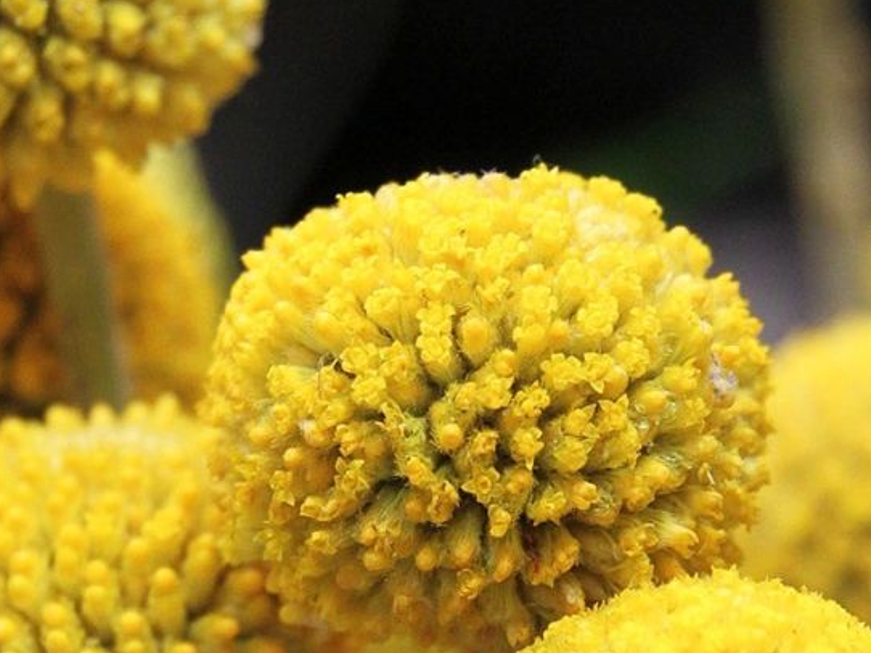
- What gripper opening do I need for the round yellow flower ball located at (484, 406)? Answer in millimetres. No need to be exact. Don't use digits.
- Thirty-one millimetres
